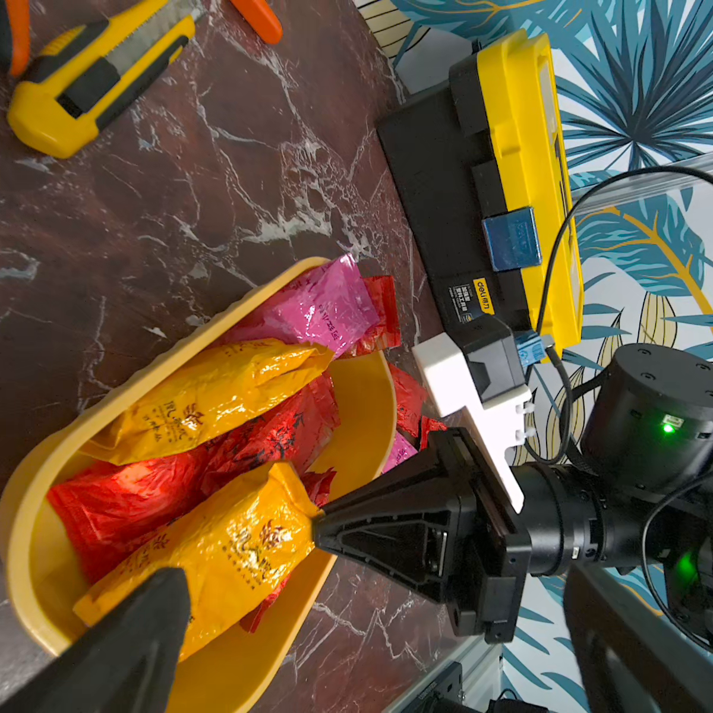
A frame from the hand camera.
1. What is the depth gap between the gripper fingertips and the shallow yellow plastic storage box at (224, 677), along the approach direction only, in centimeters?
The shallow yellow plastic storage box at (224, 677): 5 centimeters.
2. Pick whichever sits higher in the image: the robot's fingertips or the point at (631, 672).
In the image, the robot's fingertips appear higher than the point at (631, 672).
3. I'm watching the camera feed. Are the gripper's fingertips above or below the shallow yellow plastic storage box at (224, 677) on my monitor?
The gripper's fingertips appear above the shallow yellow plastic storage box at (224, 677) in the image.
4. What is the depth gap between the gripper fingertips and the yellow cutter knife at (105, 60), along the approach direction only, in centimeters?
The yellow cutter knife at (105, 60): 19 centimeters.
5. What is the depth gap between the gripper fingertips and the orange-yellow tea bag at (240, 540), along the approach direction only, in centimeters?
The orange-yellow tea bag at (240, 540): 7 centimeters.
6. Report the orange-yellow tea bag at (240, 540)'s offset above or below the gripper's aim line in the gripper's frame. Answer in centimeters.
For the arm to point straight at the orange-yellow tea bag at (240, 540), its up/down shift in the gripper's frame is 7 centimeters down.
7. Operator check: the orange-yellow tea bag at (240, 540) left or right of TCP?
The answer is left.
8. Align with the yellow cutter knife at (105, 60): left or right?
Left, judging by the image.
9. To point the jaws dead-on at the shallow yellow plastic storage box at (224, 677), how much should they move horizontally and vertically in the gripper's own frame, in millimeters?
The in-plane displacement from the gripper axis to the shallow yellow plastic storage box at (224, 677) amounts to 80 millimeters to the left and 149 millimeters down.
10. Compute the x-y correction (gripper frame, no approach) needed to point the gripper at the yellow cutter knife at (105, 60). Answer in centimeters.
Aligning the claw with the yellow cutter knife at (105, 60) in the end effector's frame takes 14 centimeters to the left and 12 centimeters up.
